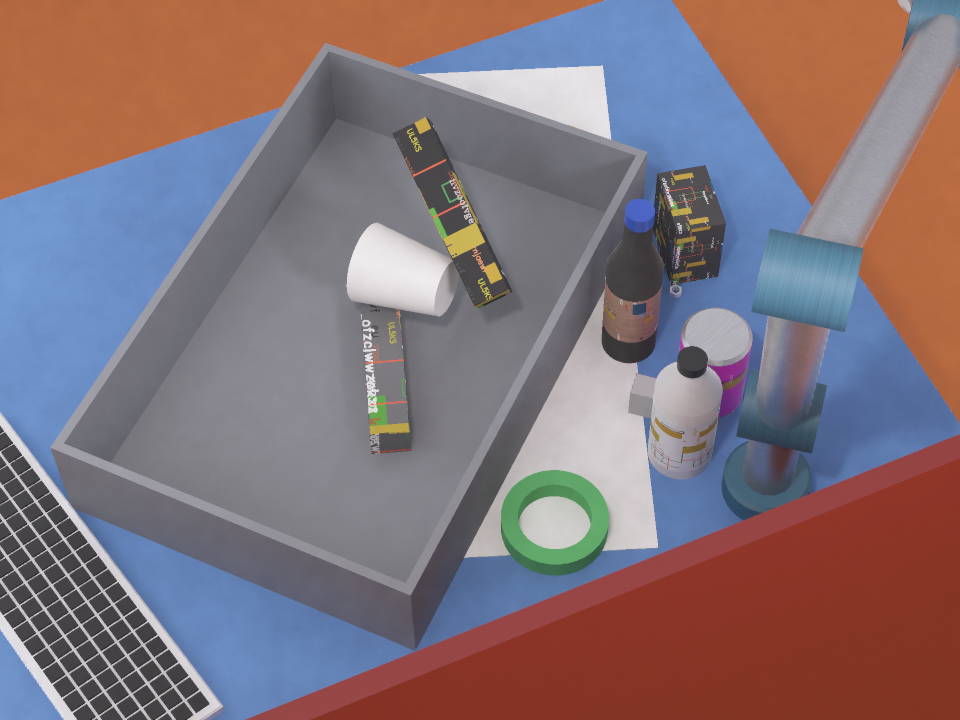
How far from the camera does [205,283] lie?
2.167 m

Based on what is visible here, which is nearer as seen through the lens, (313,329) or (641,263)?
(641,263)

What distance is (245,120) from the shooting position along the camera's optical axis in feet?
7.765

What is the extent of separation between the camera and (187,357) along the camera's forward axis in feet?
7.123

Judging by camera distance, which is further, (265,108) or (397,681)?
(265,108)

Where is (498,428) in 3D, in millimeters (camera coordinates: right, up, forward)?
(19, -69, 1977)

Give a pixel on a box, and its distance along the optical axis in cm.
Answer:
(452, 213), 206.8 cm

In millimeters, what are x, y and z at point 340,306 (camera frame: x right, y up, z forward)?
(-156, 60, 2207)

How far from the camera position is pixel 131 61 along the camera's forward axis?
10.749 feet

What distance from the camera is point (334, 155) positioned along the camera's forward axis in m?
2.331

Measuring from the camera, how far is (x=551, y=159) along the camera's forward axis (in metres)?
2.244

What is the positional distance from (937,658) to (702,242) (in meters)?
0.514

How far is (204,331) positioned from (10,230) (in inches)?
10.93

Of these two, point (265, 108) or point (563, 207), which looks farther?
point (265, 108)

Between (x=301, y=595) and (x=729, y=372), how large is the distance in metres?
0.496

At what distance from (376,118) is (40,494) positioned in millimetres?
605

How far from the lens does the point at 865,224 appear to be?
161.4 cm

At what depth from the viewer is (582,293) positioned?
83.35 inches
